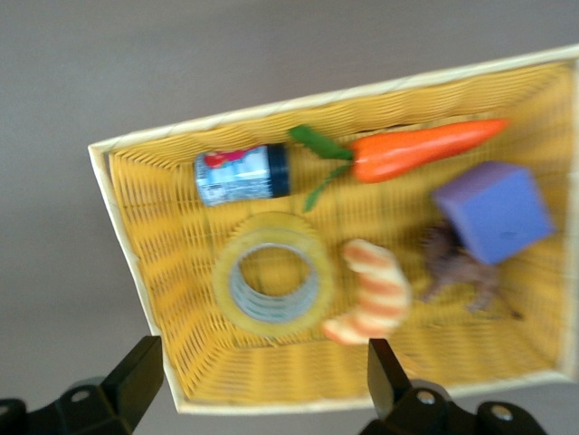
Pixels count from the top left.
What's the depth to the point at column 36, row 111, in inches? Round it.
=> 13 in
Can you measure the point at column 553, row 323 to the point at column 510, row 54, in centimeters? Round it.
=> 25 cm
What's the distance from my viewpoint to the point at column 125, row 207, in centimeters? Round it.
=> 30 cm
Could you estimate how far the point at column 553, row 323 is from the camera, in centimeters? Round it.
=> 32 cm
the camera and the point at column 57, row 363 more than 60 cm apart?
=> No
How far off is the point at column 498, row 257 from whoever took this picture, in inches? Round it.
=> 12 in
